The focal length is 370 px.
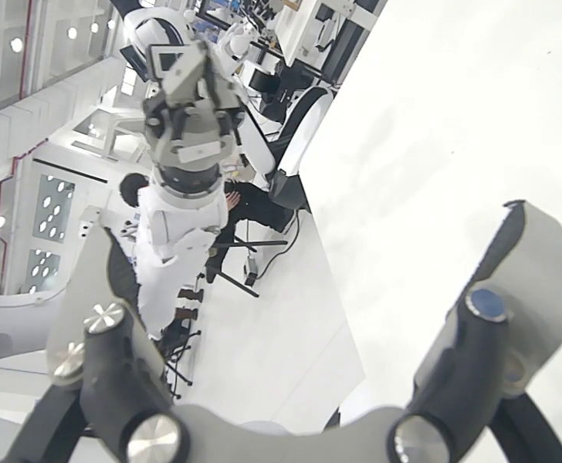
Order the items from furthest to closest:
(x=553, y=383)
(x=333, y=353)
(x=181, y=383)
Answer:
(x=181, y=383) > (x=333, y=353) > (x=553, y=383)

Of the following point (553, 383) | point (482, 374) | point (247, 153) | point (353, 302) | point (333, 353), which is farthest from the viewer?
point (247, 153)

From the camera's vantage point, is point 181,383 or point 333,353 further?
point 181,383

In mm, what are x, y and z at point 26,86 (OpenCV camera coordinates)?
(-3569, -2078, 4973)

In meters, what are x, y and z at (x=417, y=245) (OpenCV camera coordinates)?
(0.124, 0.011, 0.303)

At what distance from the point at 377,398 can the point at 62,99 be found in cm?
641.6

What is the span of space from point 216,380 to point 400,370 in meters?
3.53

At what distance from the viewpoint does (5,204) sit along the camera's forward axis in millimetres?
5404

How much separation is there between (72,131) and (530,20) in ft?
21.95

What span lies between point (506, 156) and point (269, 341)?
243.9 cm

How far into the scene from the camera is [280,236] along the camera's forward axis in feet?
9.30

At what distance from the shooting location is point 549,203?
0.674 ft

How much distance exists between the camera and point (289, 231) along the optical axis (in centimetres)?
271.1

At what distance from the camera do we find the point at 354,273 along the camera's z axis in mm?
380

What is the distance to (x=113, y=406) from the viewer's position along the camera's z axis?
0.223 feet

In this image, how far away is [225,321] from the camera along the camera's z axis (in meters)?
3.67

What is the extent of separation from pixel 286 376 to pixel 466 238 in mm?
2064

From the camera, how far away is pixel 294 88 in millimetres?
2984

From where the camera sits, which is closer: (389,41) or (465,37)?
(465,37)

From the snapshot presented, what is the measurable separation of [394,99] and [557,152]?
22.9 centimetres

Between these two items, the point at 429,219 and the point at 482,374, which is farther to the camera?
the point at 429,219

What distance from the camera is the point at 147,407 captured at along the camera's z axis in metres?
0.07

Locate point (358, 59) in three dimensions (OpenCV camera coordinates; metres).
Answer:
(0.130, -0.278, 0.535)
